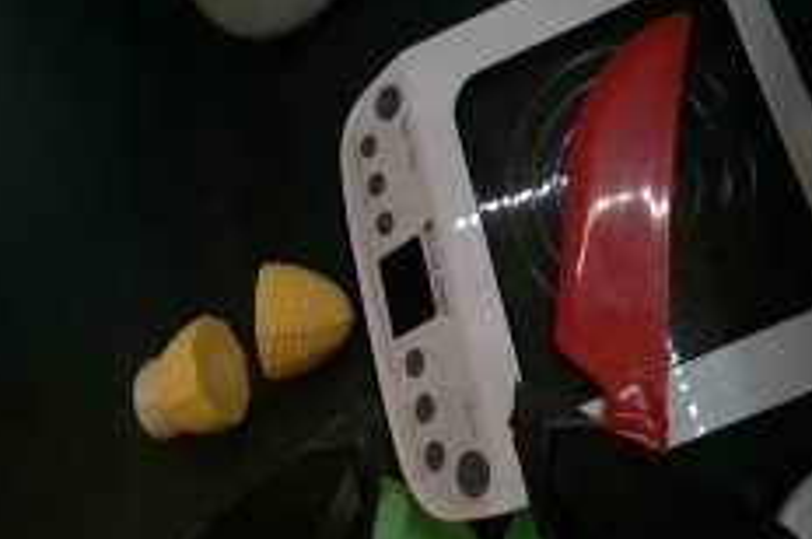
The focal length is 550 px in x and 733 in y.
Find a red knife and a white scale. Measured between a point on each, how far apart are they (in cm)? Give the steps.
Red knife: at (631, 204), depth ≈ 19.1 cm
White scale: at (554, 239), depth ≈ 20.8 cm
Difference in the image plane ≈ 2.4 cm
Depth difference = 20.8 - 19.1 = 1.7 cm
Distance = √(difference in the image plane² + depth difference²) = √(2.4² + 1.7²) = 2.9 cm
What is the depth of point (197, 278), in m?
0.260
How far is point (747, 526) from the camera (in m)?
0.077
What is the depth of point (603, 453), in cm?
10.3
